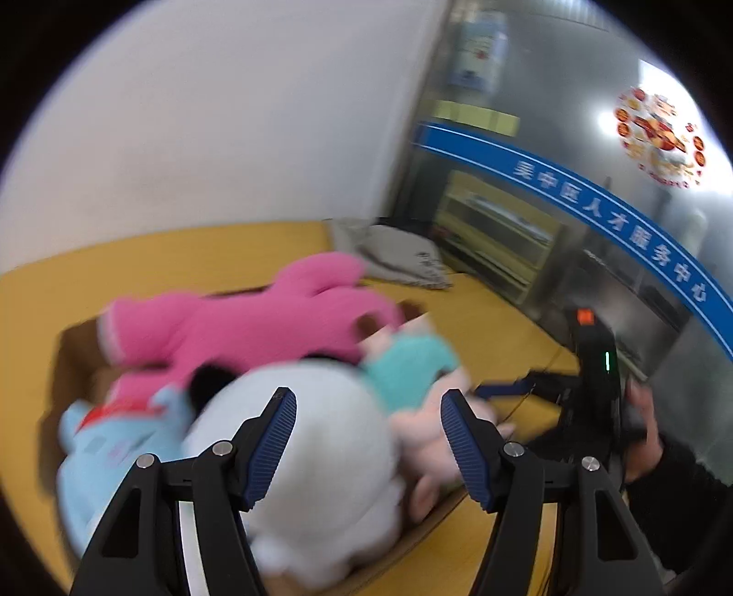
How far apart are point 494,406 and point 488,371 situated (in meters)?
0.087

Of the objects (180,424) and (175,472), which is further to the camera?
(180,424)

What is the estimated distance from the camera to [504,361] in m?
0.520

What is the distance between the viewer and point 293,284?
0.326 meters

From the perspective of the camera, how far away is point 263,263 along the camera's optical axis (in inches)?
22.73

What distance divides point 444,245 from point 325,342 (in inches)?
30.00

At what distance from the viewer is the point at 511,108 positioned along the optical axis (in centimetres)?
59.4

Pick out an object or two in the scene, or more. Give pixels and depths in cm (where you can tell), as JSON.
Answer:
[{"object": "pink plush", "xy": [256, 326], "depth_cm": 26.0}, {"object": "white plush", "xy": [316, 459], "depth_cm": 15.2}, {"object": "glass partition", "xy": [573, 219]}]

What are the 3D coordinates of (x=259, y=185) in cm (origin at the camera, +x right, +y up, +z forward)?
(-29.7, 36.1, 68.6)

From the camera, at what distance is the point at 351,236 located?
72.7 cm

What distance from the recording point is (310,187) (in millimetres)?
784

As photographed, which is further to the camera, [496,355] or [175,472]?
[496,355]

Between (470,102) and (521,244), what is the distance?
19.78 inches

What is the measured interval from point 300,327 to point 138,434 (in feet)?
0.598

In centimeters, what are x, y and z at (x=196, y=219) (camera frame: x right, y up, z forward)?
(-45.6, 25.8, 62.3)

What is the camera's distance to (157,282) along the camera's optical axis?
426 mm

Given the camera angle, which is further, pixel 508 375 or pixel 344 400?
pixel 508 375

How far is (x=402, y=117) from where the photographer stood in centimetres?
78.6
